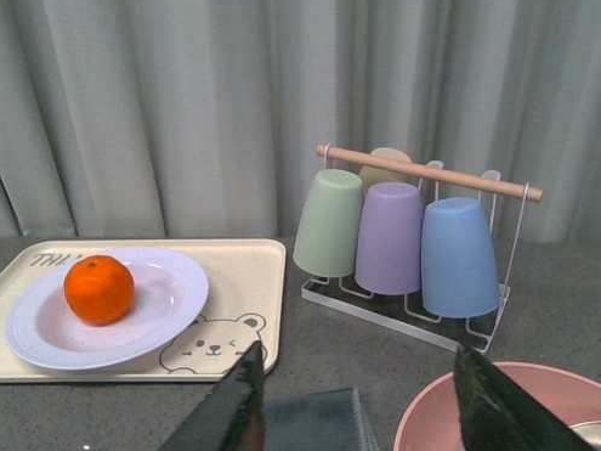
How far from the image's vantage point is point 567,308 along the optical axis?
0.59m

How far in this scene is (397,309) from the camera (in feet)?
1.89

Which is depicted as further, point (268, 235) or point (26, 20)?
point (268, 235)

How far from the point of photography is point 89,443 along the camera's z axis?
432 mm

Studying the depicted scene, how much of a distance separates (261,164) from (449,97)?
288 mm

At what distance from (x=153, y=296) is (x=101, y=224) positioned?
0.20 metres

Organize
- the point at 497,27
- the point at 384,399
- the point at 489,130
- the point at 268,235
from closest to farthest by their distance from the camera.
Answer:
the point at 384,399 → the point at 497,27 → the point at 489,130 → the point at 268,235

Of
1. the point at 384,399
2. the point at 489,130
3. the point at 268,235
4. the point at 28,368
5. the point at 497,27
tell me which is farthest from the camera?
the point at 268,235

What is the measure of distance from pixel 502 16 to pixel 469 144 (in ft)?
0.56

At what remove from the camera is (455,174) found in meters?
0.52

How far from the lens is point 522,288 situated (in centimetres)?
63.2

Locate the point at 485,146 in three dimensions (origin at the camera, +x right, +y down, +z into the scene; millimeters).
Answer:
(264, -113, 688)

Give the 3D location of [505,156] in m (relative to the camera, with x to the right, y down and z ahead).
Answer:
(0.308, -0.103, 0.720)

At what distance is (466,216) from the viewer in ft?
1.52

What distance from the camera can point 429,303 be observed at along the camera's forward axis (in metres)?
0.50

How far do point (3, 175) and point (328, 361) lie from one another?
544 mm

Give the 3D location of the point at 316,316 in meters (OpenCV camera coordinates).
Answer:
(0.020, 0.111, 0.587)

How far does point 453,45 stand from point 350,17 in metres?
0.15

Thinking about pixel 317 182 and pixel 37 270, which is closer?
pixel 317 182

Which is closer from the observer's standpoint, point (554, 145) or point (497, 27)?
point (497, 27)

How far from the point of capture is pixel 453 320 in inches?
21.89

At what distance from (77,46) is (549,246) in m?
0.72

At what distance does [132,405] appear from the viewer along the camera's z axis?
0.47 metres
